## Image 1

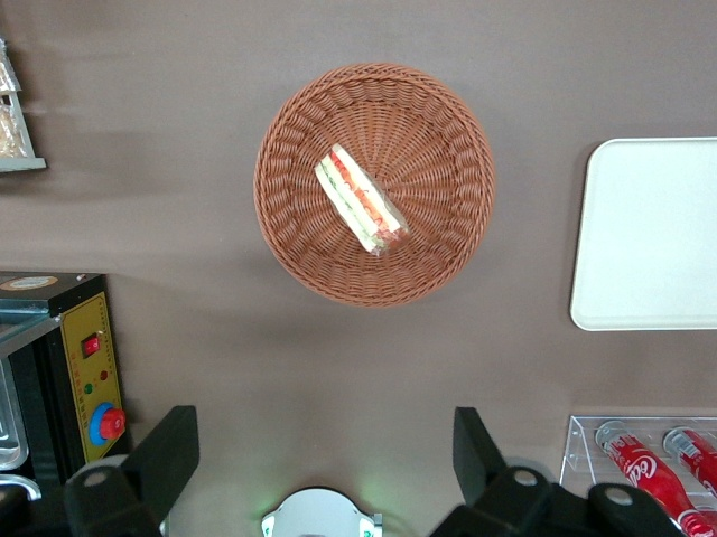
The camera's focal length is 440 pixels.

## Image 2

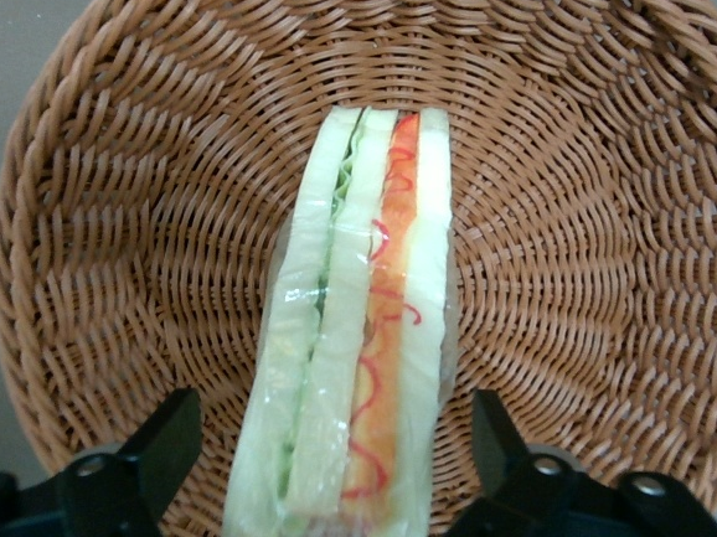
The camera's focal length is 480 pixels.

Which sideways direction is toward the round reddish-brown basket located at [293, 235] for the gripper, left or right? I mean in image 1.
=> Left.
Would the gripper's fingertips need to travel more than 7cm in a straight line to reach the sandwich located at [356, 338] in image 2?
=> No.
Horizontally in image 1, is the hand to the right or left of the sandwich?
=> Left.
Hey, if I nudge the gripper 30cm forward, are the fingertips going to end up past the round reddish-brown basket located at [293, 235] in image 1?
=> No.
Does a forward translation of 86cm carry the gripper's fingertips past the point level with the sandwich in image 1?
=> Yes.
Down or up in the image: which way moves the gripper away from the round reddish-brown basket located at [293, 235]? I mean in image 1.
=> Down.
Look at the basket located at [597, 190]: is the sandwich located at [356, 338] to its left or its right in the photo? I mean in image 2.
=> Left.
